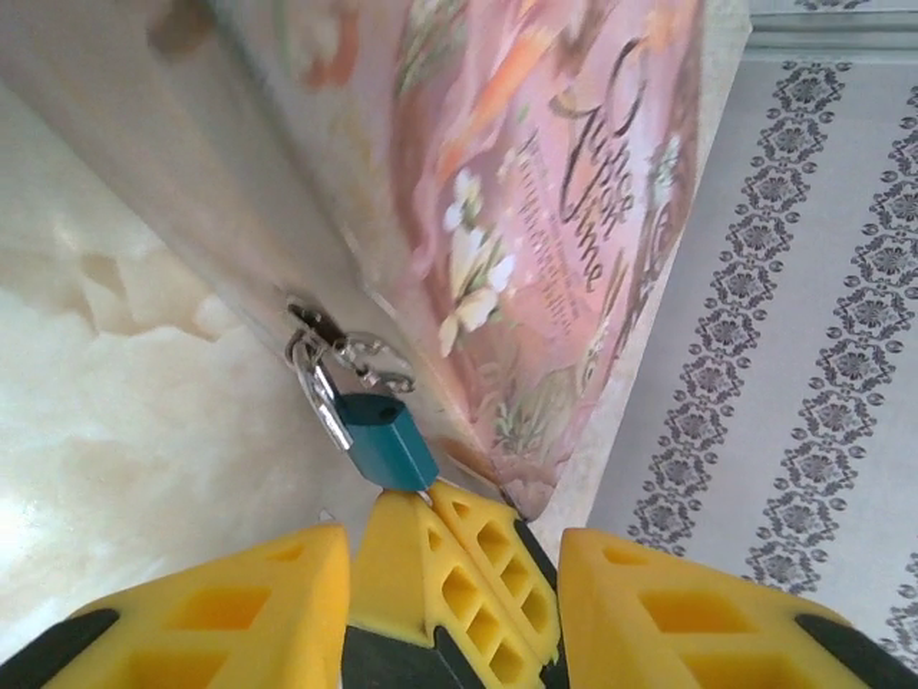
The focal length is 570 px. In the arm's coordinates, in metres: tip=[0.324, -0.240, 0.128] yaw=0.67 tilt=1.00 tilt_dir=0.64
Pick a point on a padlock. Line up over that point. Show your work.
Padlock: at (385, 438)
Spot straight below the gripper: (103, 375)
Gap right in the picture ≈ 0.026 m
Gap up in the picture ≈ -0.007 m
Picture right, in the arm's axes = (cos(yaw), sin(yaw)) = (cos(0.67), sin(0.67)) = (0.784, 0.621)
Picture up, in the arm's axes = (-sin(yaw), cos(yaw)) = (-0.621, 0.784)
Move = gap right × picture right + gap up × picture up = 0.026 × (0.784, 0.621) + (-0.007) × (-0.621, 0.784) = (0.025, 0.011) m
Goal = tip + move = (0.324, -0.240) + (0.025, 0.011) = (0.349, -0.229) m
Distance to move = √(0.025² + 0.011²) = 0.027 m
Lined up to begin with (within 0.02 m)? 0.027 ≥ 0.02, so no
